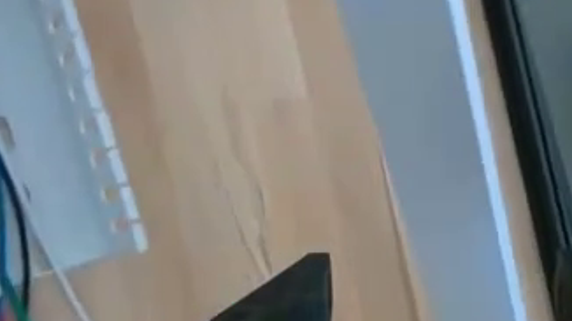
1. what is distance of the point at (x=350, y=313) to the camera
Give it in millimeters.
312 mm
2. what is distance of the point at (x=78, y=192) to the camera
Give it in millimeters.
255 mm
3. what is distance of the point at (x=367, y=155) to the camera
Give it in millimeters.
339 mm
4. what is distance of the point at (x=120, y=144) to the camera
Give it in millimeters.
268 mm
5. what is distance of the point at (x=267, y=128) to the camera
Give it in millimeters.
308 mm
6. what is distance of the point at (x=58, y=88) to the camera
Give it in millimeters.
259 mm
